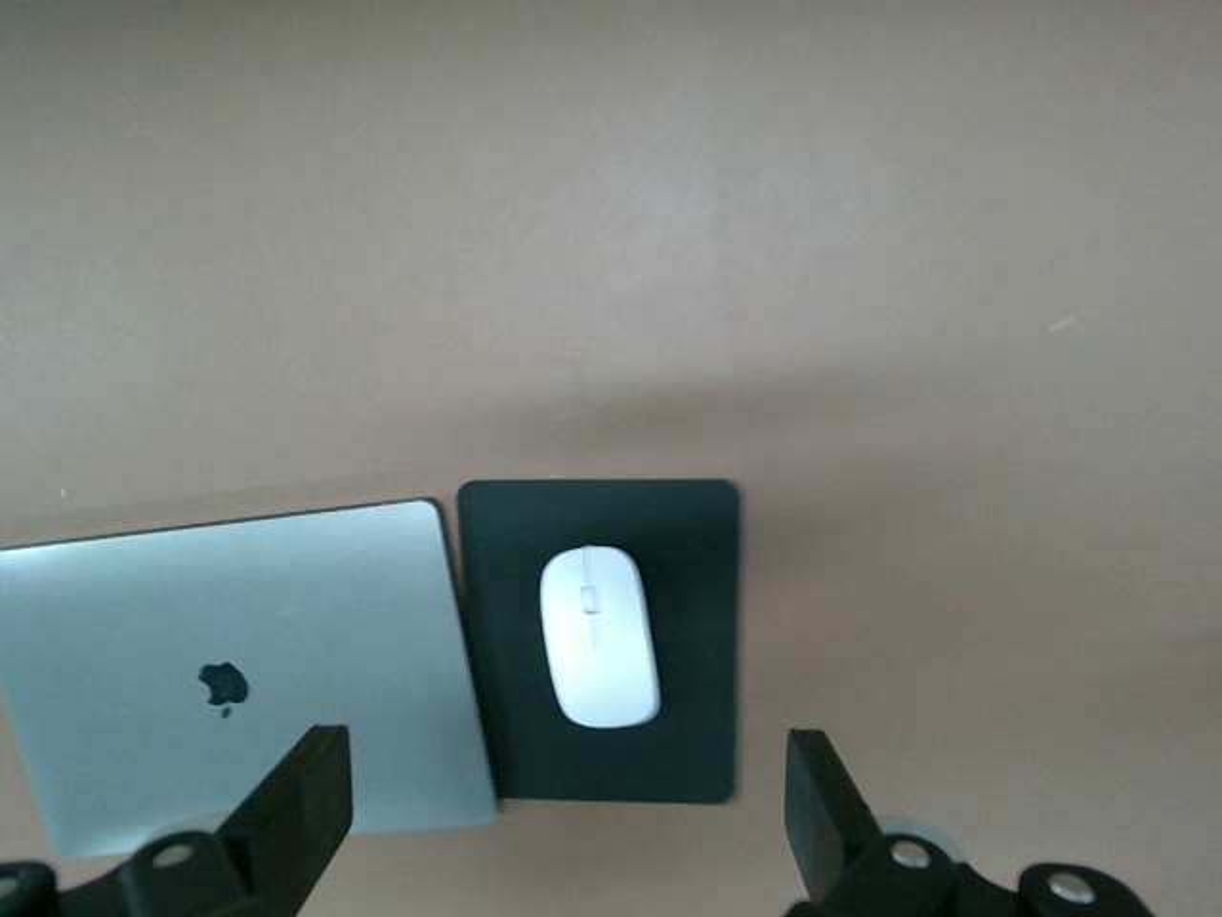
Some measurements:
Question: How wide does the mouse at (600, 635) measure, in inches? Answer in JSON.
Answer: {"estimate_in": 2.4}

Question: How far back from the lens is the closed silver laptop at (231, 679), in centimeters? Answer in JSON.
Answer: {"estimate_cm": 44.6}

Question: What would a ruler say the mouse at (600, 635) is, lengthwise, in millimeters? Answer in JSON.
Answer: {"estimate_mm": 109}

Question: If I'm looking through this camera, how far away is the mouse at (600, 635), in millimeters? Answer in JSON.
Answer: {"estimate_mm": 414}

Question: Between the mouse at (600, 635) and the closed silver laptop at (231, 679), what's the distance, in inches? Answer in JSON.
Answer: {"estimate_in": 9.0}

